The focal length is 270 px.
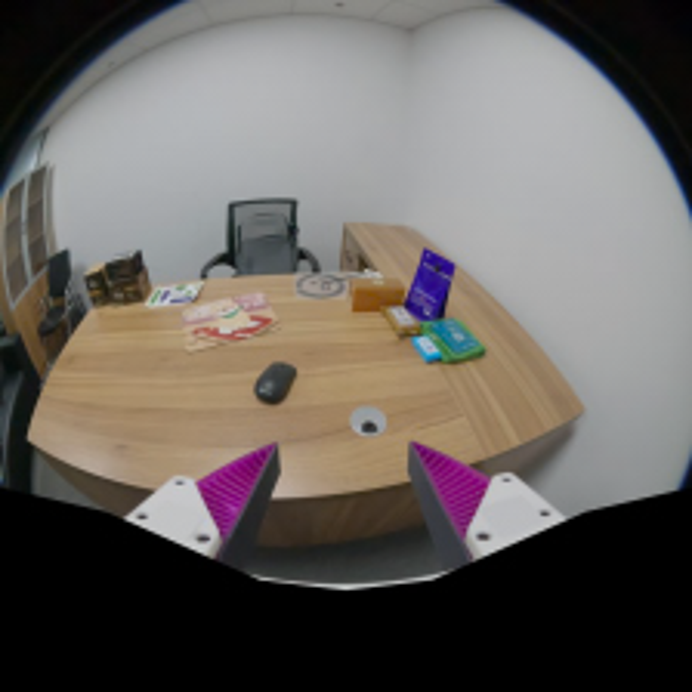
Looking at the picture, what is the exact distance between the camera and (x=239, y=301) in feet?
2.47

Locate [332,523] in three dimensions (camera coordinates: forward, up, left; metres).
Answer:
(0.532, -0.419, 0.034)

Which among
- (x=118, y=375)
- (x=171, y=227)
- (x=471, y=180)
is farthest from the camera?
(x=171, y=227)

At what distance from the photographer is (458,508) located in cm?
8.5

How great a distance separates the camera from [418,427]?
1.586 ft

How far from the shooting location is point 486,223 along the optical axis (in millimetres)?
986

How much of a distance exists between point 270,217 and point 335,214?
68.5 centimetres

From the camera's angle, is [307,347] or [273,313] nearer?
[307,347]

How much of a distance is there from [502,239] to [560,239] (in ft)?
1.03

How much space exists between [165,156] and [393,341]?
6.649 feet

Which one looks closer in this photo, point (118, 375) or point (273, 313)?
point (118, 375)

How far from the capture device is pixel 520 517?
2.53 inches

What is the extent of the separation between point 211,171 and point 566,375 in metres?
2.26

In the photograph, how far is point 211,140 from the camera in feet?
4.14

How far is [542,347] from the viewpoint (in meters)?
0.77

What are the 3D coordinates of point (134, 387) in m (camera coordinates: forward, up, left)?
(0.457, -0.096, 0.474)

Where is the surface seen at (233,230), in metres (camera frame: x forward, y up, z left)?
(1.387, 0.673, 0.663)

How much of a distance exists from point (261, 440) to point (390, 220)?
1984 mm

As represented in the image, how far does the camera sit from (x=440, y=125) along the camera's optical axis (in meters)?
1.10

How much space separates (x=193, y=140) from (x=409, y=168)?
1572mm

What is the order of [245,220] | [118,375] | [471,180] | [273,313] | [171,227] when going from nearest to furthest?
[118,375], [273,313], [471,180], [245,220], [171,227]

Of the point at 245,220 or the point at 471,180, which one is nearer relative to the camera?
the point at 471,180

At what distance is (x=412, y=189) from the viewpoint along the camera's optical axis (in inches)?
63.11
